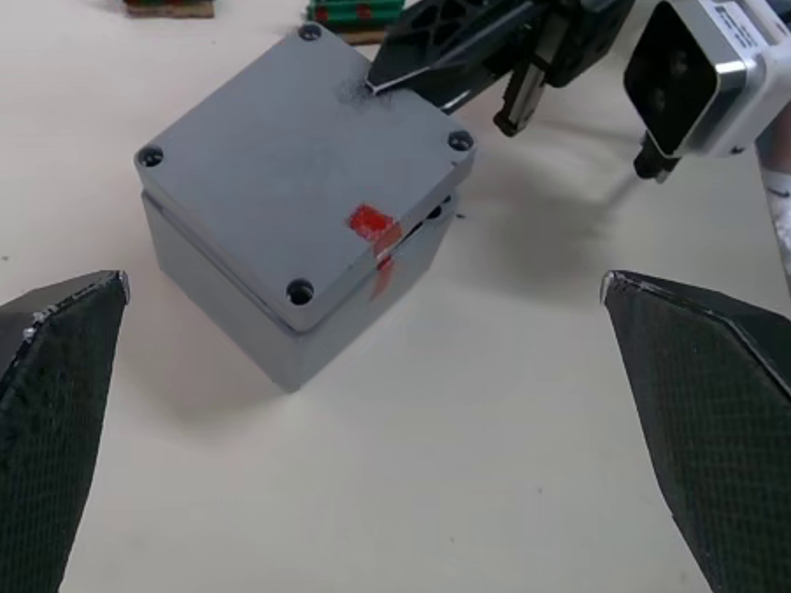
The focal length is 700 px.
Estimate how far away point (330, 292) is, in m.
0.183
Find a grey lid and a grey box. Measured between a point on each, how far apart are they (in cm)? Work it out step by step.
Grey lid: at (292, 155), depth ≈ 19.8 cm
Grey box: at (239, 292), depth ≈ 19.8 cm
Offset in the image plane ≈ 4.2 cm
Depth offset = 19.8 - 19.8 = 0.0 cm
Straight-line distance = √(offset in the image plane² + depth offset²) = √(4.2² + 0.0²) = 4.2 cm
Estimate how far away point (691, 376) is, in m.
0.079
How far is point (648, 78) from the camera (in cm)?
22.6
